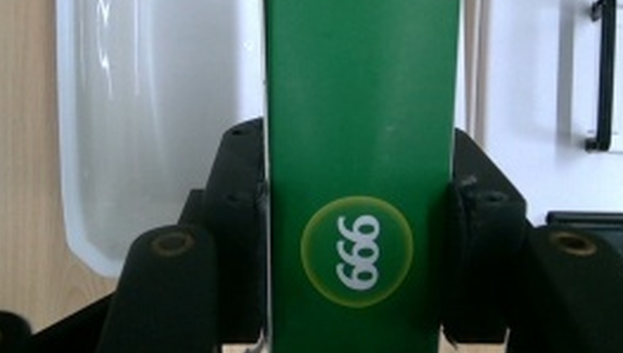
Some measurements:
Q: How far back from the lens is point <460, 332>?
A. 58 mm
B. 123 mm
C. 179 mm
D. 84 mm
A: D. 84 mm
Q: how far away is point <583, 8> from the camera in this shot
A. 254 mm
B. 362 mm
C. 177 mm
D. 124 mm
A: B. 362 mm
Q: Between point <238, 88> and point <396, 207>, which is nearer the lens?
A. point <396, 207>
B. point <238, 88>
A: A. point <396, 207>
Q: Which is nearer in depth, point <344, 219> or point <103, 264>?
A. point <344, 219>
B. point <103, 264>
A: A. point <344, 219>
